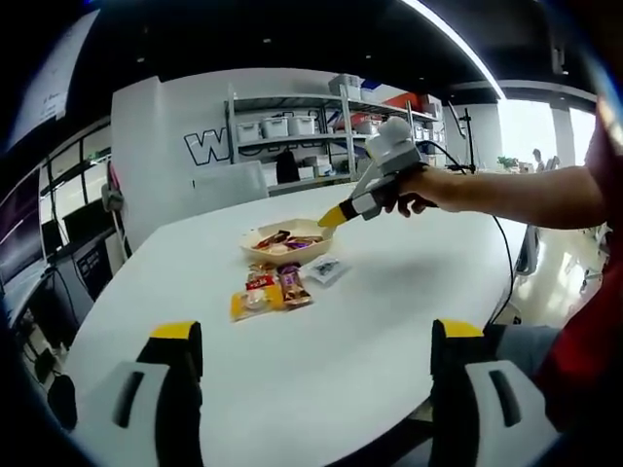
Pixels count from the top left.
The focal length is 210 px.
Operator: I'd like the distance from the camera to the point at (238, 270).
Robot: approx. 37.9 cm
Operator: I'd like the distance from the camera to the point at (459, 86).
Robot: approx. 301.5 cm
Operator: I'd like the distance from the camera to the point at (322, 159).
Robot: approx. 274.1 cm
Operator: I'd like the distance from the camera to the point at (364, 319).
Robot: approx. 22.6 cm
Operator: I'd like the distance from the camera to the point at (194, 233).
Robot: approx. 69.2 cm
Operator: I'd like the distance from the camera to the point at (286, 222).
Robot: approx. 54.1 cm
